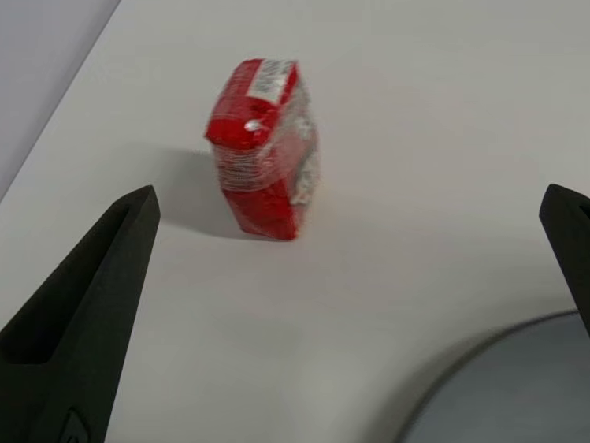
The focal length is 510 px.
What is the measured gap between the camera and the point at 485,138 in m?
0.29

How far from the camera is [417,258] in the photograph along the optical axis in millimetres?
264

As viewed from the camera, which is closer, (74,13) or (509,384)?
(509,384)

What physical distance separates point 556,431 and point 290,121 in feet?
0.58

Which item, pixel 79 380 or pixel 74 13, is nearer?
pixel 79 380

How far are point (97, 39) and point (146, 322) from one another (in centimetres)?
22.4

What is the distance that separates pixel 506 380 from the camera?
0.22 metres

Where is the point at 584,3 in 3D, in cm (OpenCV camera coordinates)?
(19.4, -14.6, 32.9)

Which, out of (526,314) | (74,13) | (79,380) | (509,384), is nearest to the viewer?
(79,380)

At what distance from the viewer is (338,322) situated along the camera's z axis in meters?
0.26

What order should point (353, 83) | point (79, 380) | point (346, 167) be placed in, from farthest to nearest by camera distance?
point (353, 83) → point (346, 167) → point (79, 380)

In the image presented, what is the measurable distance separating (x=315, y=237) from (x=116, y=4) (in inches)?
10.18

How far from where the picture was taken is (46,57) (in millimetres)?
338

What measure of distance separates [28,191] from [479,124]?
0.908 ft

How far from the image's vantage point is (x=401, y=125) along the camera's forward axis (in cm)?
30.5

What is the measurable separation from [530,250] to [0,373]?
0.25 metres

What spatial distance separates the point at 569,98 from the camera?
29.6cm

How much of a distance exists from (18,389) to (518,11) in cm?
36.2

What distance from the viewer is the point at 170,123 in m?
0.33

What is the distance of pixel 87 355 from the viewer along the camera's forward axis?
8.2 cm

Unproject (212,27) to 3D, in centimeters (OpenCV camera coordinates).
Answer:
(-5.9, -13.9, 36.7)

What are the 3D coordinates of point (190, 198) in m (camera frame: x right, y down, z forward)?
(-0.061, -0.014, 0.301)

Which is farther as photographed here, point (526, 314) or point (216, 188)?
point (216, 188)
